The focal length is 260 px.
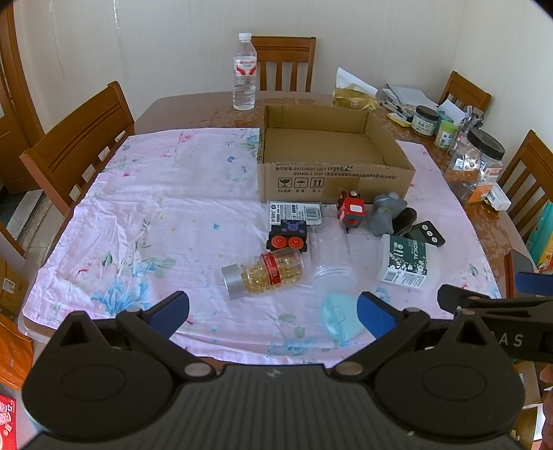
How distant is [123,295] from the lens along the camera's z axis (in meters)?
0.290

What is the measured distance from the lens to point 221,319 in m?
0.282

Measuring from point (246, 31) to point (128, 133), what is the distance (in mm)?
954

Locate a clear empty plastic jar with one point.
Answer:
(329, 256)

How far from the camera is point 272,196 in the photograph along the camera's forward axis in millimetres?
392

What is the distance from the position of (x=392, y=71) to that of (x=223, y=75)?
1.007 meters

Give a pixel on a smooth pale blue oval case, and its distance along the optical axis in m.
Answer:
[340, 317], 0.265 m

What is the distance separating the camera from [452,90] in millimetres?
1111

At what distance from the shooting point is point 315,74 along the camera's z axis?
1.260 m

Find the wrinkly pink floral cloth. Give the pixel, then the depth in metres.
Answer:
(155, 215), 0.382 metres

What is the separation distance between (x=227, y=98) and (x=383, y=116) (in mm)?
481

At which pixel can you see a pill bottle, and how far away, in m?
[266, 273], 0.279 m

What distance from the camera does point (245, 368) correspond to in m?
0.059

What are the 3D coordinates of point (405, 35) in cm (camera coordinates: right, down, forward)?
(76.0, -113.6, 101.2)

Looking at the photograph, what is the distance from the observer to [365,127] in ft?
1.796

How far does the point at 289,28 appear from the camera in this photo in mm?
1047

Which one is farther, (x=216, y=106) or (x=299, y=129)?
(x=216, y=106)

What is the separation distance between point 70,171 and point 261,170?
477mm

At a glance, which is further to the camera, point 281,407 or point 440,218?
point 440,218

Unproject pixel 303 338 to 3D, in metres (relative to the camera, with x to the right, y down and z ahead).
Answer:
(0.033, 0.118, 0.269)

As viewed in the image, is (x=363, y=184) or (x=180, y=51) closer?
(x=363, y=184)
